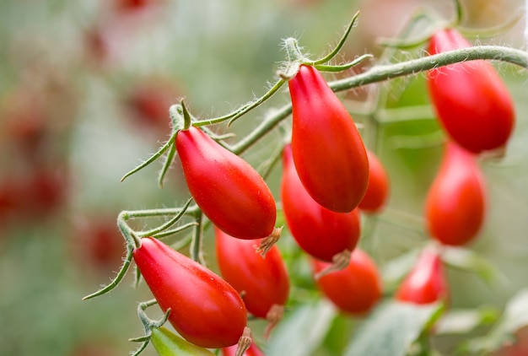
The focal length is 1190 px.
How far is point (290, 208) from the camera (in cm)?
39.1
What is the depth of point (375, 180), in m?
0.44
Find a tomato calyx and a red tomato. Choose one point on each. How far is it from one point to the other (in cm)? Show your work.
Tomato calyx: at (319, 62), depth: about 36.2 cm
Red tomato: at (325, 143), depth: about 35.5 cm
Gap in the image plane: about 2.5 cm
Depth gap = 36.2 - 35.5 = 0.7 cm
Straight-line distance = sqrt(gap in the image plane^2 + depth gap^2) = sqrt(2.5^2 + 0.7^2) = 2.6 cm
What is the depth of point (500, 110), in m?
0.42
